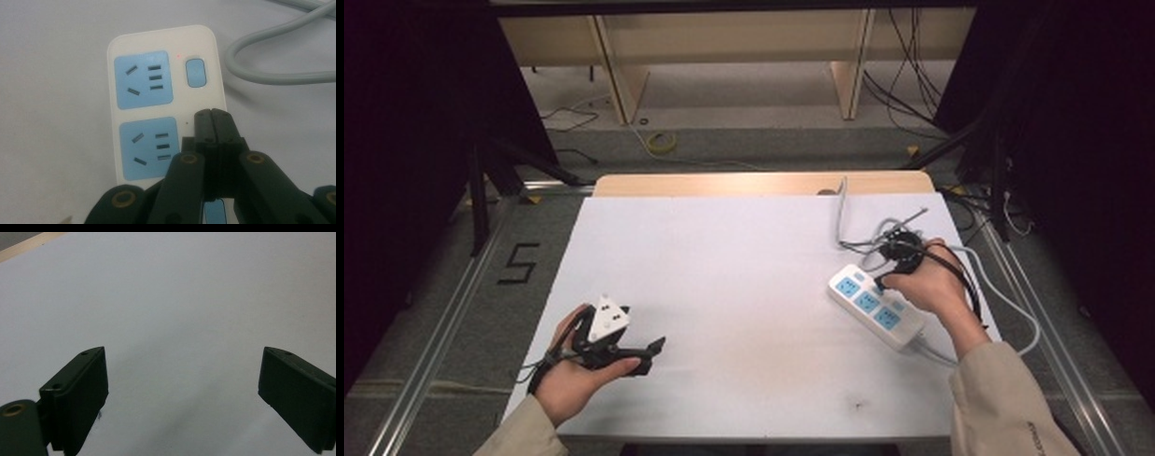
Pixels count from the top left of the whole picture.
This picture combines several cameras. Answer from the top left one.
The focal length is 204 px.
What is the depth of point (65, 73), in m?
0.157
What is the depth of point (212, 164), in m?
0.079
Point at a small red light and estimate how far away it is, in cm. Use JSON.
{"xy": [187, 123], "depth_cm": 12.2}
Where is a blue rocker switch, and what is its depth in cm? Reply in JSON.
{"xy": [196, 71], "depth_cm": 12.5}
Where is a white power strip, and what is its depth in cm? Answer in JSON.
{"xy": [149, 70], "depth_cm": 12.5}
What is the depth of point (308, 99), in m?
0.150
